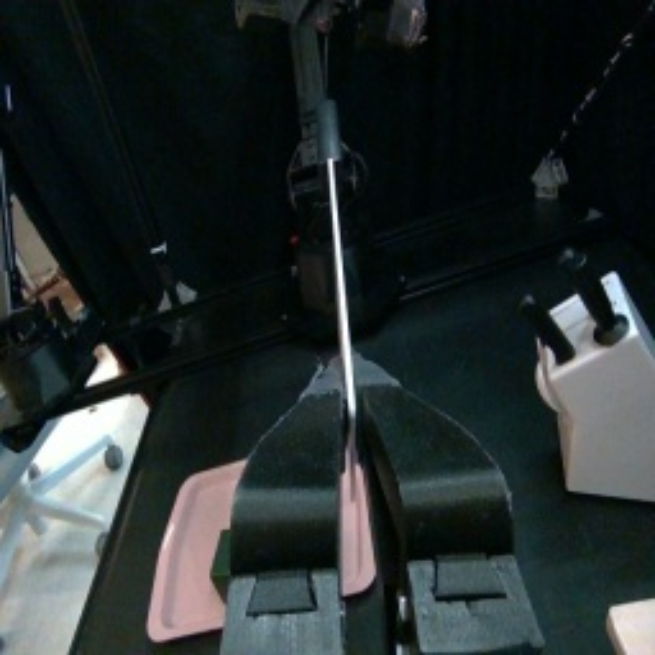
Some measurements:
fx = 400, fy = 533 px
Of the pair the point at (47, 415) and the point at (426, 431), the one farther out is the point at (47, 415).
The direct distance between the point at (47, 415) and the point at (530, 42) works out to 90.7 cm.
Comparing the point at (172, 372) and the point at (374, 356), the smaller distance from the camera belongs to the point at (374, 356).
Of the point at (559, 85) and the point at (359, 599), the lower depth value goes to the point at (359, 599).
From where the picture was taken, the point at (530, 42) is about 61.2 cm away.
